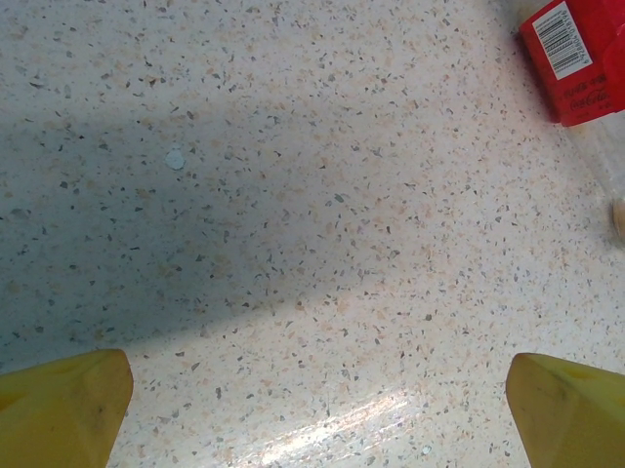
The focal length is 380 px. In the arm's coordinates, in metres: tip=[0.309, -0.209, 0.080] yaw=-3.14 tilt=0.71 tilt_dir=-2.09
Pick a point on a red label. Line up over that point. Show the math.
Red label: at (573, 38)
Spot straight below the gripper: (253, 336)
Gap right in the image: about 0.157 m
Gap up in the image: about 0.151 m
Image right, in the arm's axes = (cos(yaw), sin(yaw)) = (cos(-3.14), sin(-3.14)) = (-1.000, -0.002)
Image up, in the arm's axes = (-sin(yaw), cos(yaw)) = (0.002, -1.000)
Move = gap right * image right + gap up * image up = 0.157 * (-1.000, -0.002) + 0.151 * (0.002, -1.000) = (-0.157, -0.151) m
Target = tip + move = (0.309, -0.209) + (-0.157, -0.151) = (0.152, -0.360) m
Length of the move = sqrt((-0.157)^2 + (-0.151)^2) = 0.218 m
Already lined up (within 0.02 m)? 0.218 >= 0.02, so no
